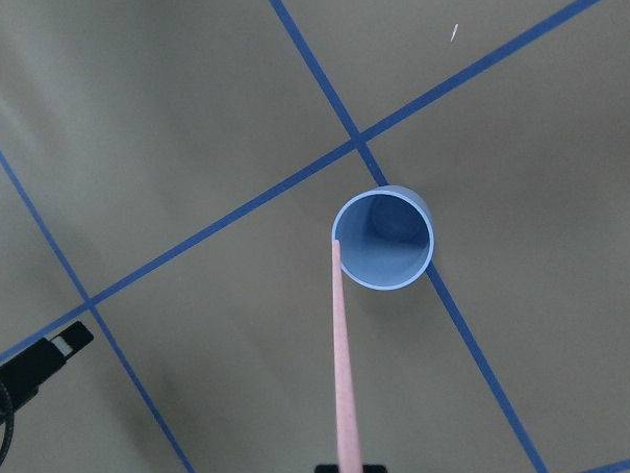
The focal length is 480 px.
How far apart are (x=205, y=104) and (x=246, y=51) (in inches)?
2.73

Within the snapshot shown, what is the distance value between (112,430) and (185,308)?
23.0 cm

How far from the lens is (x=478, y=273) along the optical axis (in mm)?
458

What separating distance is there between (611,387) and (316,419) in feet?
0.985

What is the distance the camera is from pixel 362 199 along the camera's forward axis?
39.1 centimetres

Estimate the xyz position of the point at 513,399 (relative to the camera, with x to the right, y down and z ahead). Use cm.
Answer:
(19.6, 16.1, 47.9)

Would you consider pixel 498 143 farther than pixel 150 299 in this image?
No

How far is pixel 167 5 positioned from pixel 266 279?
0.984ft

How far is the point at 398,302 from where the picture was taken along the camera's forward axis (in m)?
0.488

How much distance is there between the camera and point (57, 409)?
672 millimetres

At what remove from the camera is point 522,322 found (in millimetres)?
458

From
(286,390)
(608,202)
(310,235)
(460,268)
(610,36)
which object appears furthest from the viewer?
(286,390)

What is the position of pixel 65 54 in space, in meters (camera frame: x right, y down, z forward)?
(-0.278, -0.203, 0.530)

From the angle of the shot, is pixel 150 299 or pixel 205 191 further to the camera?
pixel 150 299

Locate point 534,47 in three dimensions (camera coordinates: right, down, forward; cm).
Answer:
(18.3, -15.7, 40.0)

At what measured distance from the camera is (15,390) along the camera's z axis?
406 mm

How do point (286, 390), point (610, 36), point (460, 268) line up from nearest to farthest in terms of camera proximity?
point (610, 36)
point (460, 268)
point (286, 390)

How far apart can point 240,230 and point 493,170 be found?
26.2 centimetres

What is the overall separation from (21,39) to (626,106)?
24.39 inches

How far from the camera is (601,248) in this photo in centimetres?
42.3

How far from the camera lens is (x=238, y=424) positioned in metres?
0.585

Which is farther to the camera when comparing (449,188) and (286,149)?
(286,149)

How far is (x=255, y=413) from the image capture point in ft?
1.882
